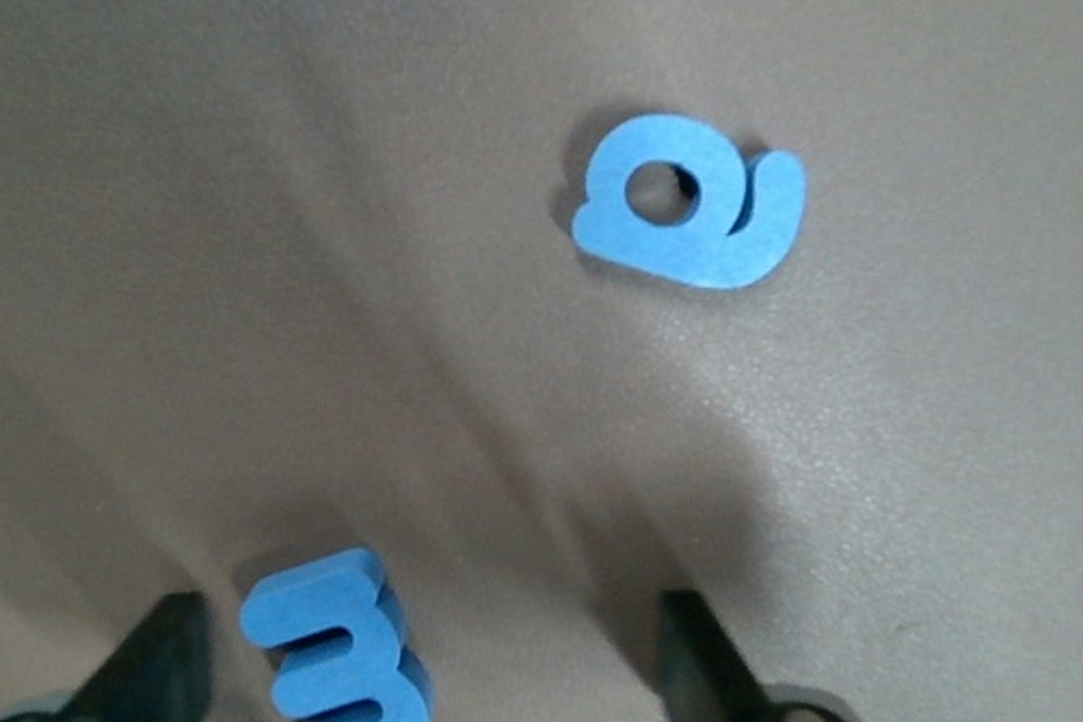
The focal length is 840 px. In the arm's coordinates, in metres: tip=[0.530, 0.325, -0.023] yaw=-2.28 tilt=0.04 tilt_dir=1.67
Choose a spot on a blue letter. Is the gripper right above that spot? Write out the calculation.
Blue letter: at (336, 664)
Spot straight below the gripper: (436, 604)
Gap right in the image ≈ -0.014 m
Gap up in the image ≈ 0.002 m
Image right, in the arm's axes = (cos(yaw), sin(yaw)) = (cos(-2.28), sin(-2.28)) = (-0.651, -0.759)
Image up, in the arm's axes = (-sin(yaw), cos(yaw)) = (0.759, -0.651)
Move = gap right × image right + gap up × image up = -0.014 × (-0.651, -0.759) + 0.002 × (0.759, -0.651) = (0.011, 0.009) m
Target = tip + move = (0.530, 0.325) + (0.011, 0.009) = (0.541, 0.334) m
Distance to move = √(0.011² + 0.009²) = 0.014 m
Lined up (within 0.02 m)? 0.014 < 0.02, so yes
